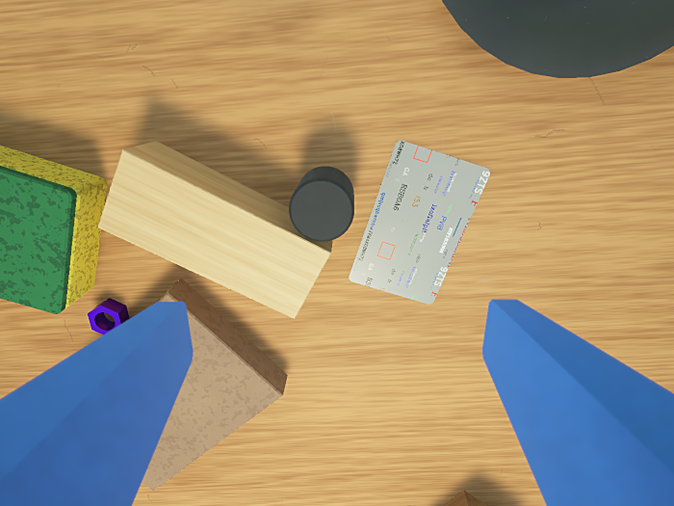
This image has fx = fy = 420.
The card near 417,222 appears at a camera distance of 236 mm.
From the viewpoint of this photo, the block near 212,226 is 203 mm away.
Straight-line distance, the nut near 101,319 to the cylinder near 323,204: 167 mm.
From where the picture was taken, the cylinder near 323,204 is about 198 mm away.
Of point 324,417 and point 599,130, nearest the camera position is point 599,130.
